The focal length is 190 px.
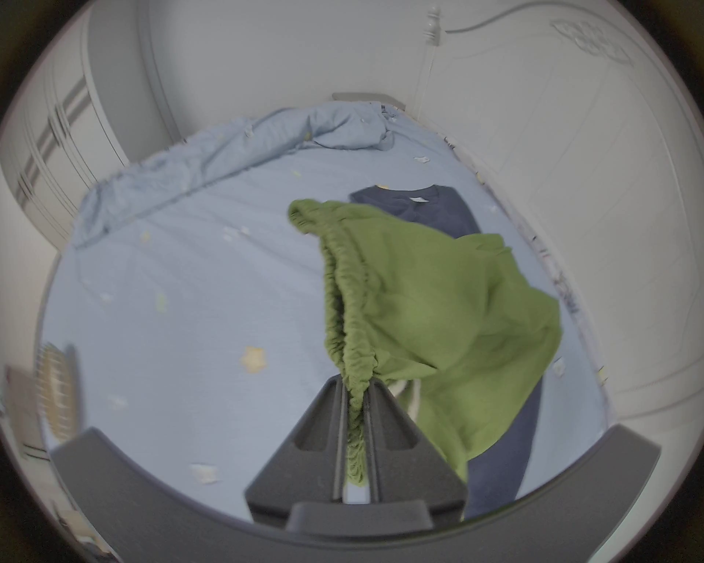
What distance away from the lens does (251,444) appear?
179mm

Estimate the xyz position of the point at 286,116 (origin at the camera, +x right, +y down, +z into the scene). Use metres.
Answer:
(-0.202, -0.508, 0.455)

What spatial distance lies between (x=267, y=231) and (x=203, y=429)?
338mm

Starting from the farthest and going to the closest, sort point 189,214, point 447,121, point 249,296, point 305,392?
point 447,121
point 189,214
point 249,296
point 305,392

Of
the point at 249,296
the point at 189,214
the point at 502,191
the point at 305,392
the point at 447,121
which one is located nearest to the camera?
the point at 305,392

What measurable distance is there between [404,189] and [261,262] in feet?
1.144

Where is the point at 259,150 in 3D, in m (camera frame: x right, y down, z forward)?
(-0.256, -0.362, 0.429)

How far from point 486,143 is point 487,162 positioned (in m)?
0.062

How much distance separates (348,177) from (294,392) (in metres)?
0.446

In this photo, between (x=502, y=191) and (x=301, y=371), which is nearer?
(x=301, y=371)

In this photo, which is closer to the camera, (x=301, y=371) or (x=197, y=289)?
(x=301, y=371)

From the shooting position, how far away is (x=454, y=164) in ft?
1.638

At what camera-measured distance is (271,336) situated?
0.248m

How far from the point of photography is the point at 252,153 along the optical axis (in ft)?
1.393

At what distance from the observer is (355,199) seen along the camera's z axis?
359 millimetres

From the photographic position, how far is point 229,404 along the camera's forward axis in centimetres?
20.0

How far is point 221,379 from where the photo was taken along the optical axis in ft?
0.705

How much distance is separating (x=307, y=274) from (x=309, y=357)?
0.125 meters

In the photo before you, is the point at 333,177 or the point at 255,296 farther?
the point at 333,177

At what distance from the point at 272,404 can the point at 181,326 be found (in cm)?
20.0

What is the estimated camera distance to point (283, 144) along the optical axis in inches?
17.83

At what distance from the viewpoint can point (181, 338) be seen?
233 mm

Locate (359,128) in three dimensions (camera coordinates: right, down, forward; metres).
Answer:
(0.020, -0.455, 0.474)
